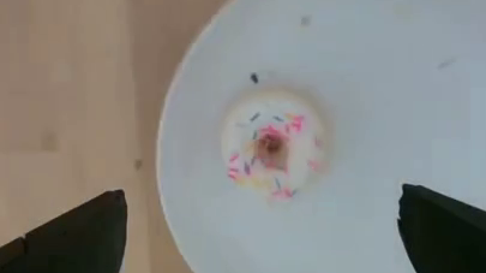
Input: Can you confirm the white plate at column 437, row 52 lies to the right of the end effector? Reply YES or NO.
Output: YES
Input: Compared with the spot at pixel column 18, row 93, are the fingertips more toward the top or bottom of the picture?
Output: bottom
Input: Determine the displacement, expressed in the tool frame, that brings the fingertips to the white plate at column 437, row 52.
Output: 0.084 m right, 0.029 m up, 0.076 m forward
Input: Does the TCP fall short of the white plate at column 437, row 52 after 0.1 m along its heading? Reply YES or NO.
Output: NO
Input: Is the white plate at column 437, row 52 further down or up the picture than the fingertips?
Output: up
